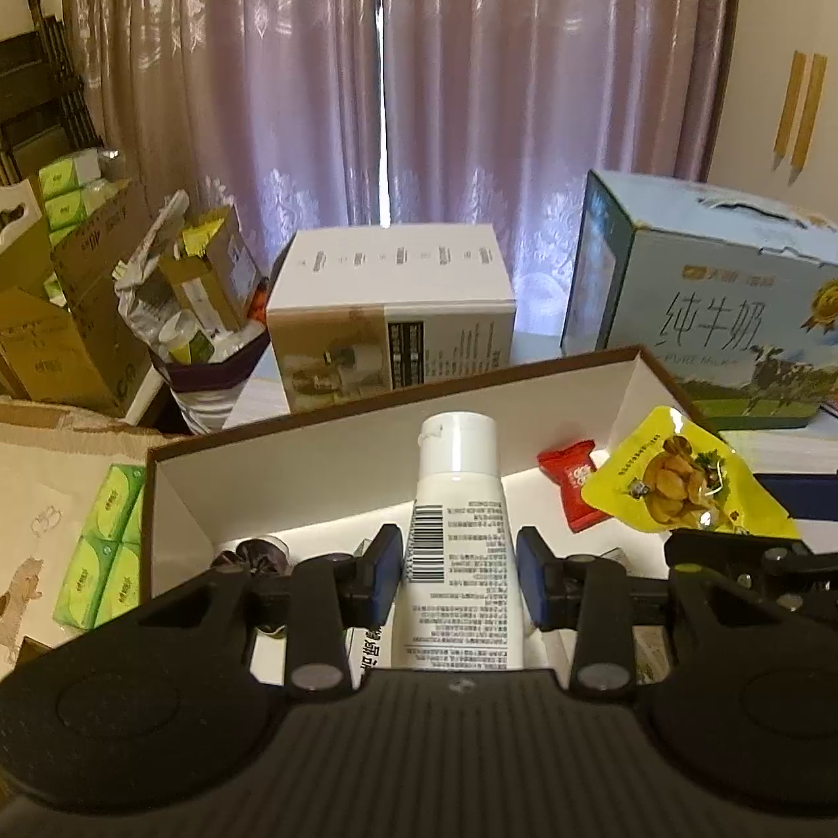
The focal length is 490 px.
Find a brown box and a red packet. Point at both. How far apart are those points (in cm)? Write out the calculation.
Brown box: at (217, 283), depth ~ 79.7 cm
Red packet: at (567, 467), depth ~ 38.0 cm
Gap in the image plane ~ 60.6 cm
Depth gap = 79.7 - 38.0 = 41.7 cm
Straight-line distance = sqrt(gap in the image plane**2 + depth gap**2) = sqrt(60.6**2 + 41.7**2) = 73.6 cm
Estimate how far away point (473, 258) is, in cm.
37.8
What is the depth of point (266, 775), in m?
0.042
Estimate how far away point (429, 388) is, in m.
0.303
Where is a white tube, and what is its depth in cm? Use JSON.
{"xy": [458, 607], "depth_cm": 11.9}
